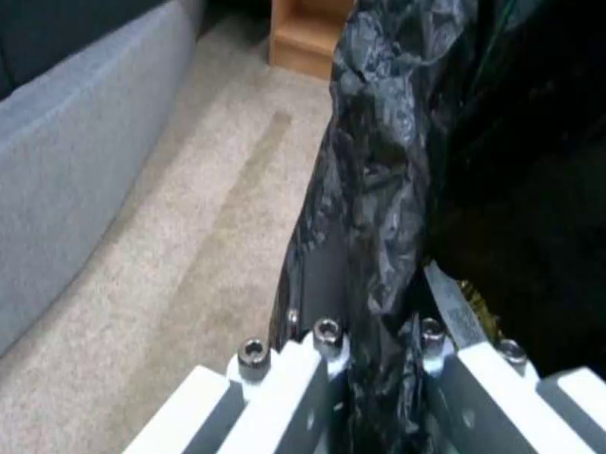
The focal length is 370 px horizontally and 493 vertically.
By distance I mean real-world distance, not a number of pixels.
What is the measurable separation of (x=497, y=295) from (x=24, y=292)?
0.470 meters

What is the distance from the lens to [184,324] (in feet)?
1.585

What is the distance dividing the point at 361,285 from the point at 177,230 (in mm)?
531

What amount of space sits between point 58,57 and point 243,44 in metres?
0.715

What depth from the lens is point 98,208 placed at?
52.3 centimetres

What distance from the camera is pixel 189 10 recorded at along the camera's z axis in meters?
0.874

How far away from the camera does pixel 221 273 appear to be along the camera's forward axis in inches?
21.53

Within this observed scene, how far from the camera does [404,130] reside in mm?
104

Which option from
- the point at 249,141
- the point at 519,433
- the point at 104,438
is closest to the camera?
the point at 519,433

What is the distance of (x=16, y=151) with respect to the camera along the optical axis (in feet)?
1.217

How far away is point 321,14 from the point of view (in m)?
1.191

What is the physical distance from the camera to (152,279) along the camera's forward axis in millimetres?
521

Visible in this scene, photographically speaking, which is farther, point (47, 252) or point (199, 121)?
point (199, 121)

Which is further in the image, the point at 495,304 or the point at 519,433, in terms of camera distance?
the point at 495,304

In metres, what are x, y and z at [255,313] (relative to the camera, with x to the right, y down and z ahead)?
(-0.064, 0.089, 0.513)

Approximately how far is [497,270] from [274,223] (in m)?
0.441

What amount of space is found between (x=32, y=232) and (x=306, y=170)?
1.504 feet

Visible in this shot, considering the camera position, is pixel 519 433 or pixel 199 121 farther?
pixel 199 121

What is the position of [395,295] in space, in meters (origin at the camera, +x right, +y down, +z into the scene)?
(0.024, 0.014, 0.096)

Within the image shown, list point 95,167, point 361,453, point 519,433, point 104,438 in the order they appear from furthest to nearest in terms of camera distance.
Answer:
point 95,167 → point 104,438 → point 361,453 → point 519,433

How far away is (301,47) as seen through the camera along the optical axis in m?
1.009

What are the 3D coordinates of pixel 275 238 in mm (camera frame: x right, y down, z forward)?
(-44, 14, 610)

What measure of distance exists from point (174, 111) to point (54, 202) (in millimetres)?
409
